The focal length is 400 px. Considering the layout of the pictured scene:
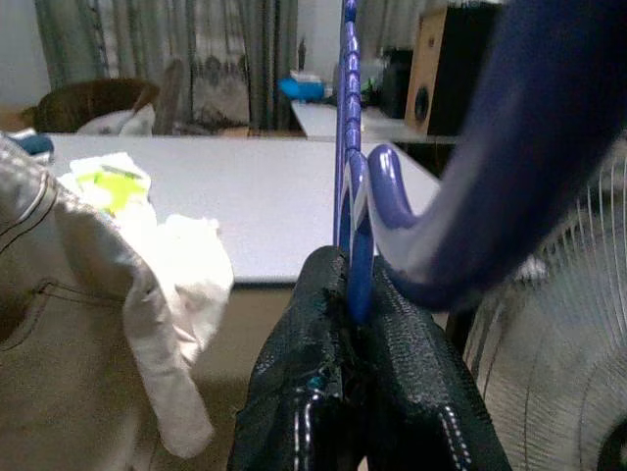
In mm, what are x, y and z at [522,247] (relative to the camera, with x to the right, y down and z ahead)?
(22, 2, 41)

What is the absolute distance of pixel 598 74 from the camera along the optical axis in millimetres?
34

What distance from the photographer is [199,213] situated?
1.929ft

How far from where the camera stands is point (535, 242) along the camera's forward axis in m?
0.041

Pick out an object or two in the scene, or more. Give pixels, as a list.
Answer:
- hanger (348,147)

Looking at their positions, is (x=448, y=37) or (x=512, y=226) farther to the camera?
(x=448, y=37)

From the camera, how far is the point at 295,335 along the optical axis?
63 millimetres

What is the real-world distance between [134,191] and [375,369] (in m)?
0.656

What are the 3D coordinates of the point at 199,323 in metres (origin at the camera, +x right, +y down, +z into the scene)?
(-0.123, 0.099, 0.426)

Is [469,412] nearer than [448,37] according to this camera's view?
Yes

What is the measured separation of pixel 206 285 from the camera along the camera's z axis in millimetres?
428

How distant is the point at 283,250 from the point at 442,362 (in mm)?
443

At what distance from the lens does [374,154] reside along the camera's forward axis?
7.1 centimetres

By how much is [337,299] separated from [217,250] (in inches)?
16.45

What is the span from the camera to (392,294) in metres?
0.069

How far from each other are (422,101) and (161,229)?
89.5cm

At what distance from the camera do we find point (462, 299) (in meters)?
0.055

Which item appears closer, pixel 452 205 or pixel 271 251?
pixel 452 205
